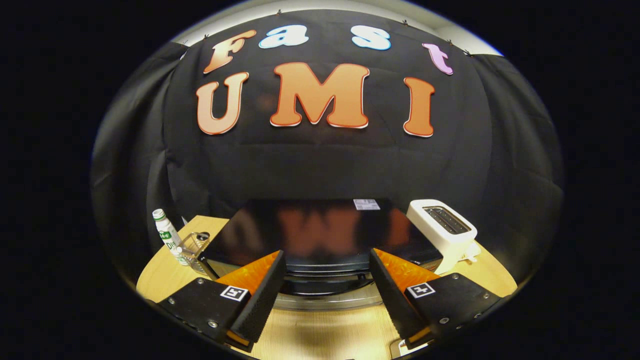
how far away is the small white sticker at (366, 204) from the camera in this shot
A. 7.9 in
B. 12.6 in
B
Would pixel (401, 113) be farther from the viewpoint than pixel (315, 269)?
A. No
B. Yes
B
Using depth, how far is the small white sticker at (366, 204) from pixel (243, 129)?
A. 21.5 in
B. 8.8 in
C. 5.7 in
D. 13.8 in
A
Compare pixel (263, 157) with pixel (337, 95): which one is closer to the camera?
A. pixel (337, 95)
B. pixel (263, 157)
A
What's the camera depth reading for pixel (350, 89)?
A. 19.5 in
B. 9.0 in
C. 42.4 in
A
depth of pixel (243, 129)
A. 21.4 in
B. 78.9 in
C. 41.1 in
A
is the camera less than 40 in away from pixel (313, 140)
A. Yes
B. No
A
